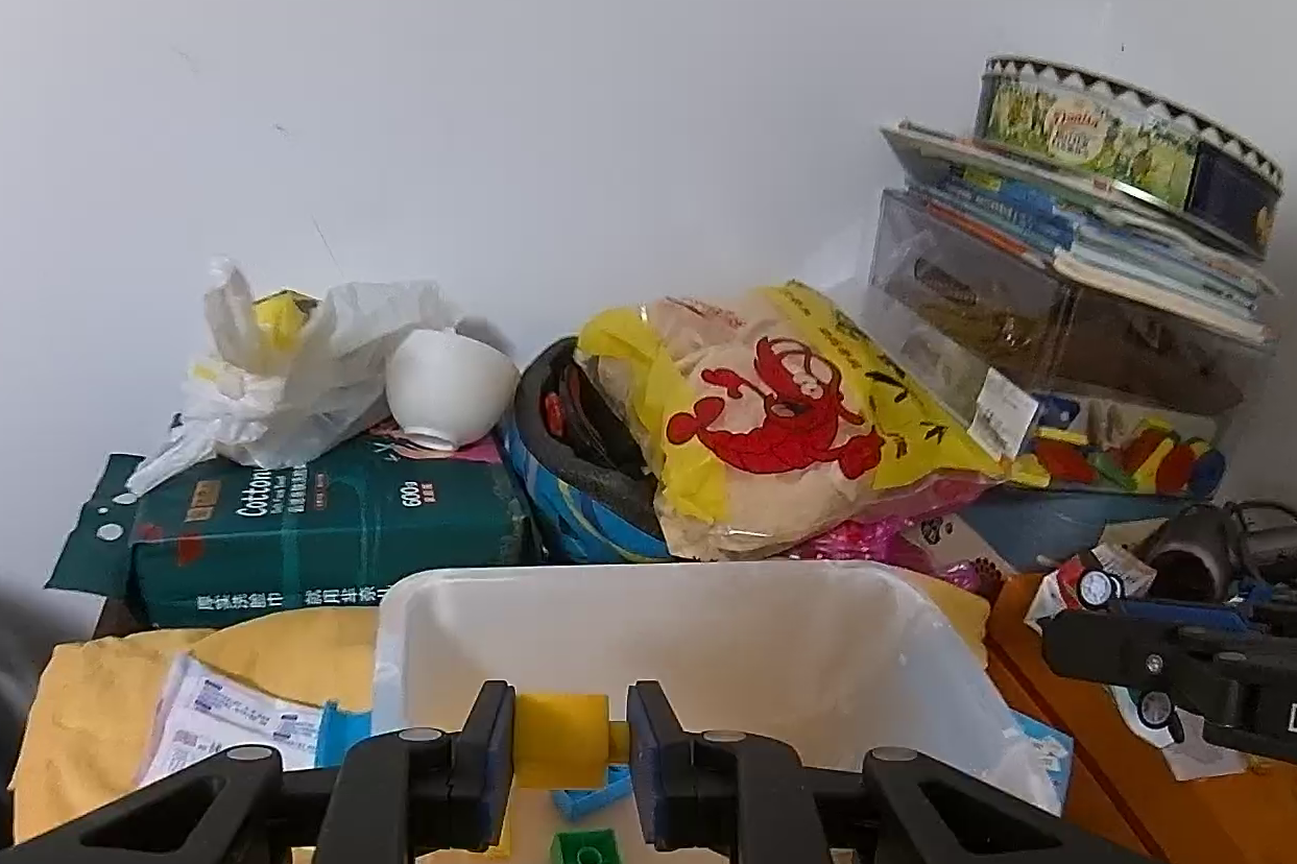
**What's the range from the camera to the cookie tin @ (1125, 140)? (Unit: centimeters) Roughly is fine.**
34

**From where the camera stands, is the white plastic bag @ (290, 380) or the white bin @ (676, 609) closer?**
white bin

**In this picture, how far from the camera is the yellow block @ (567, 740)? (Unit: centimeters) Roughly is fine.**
13

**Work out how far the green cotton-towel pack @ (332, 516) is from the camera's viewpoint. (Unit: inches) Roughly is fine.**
18

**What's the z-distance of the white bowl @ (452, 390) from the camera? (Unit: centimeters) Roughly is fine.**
51

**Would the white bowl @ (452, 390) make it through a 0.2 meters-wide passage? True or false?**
True.

